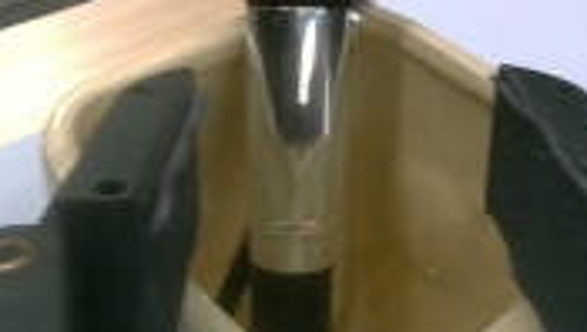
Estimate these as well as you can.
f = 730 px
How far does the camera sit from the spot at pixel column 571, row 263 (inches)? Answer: about 3.1 in
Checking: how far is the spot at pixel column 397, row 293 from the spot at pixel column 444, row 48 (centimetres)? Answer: about 7.1 cm
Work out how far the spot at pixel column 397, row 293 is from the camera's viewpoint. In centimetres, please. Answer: about 19.1 cm
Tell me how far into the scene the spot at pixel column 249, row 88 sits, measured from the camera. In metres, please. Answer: about 0.117 m
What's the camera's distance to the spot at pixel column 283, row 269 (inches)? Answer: about 4.6 in
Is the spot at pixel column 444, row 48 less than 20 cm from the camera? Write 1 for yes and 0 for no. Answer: 1
